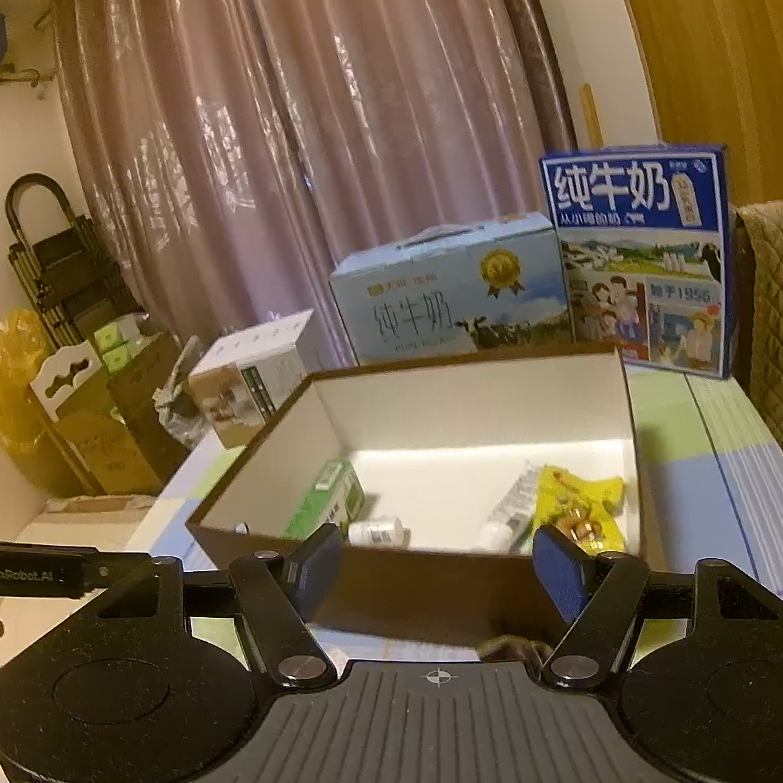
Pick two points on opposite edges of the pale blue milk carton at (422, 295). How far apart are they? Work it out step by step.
Actual span ≈ 27.4 cm
Edges: (338, 307), (563, 275)
Span in the image = √((563 - 338)² + (307 - 275)²) = 227 px
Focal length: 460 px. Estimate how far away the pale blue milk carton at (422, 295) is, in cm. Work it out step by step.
Distance = focal length · actual span / span in the image = 460 · 27.4 / 227 = 55.5 cm
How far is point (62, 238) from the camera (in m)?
1.286
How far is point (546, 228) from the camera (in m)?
0.485
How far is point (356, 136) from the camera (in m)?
1.214
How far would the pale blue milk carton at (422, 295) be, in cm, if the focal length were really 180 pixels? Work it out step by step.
Distance = focal length · actual span / span in the image = 180 · 27.4 / 227 = 21.7 cm
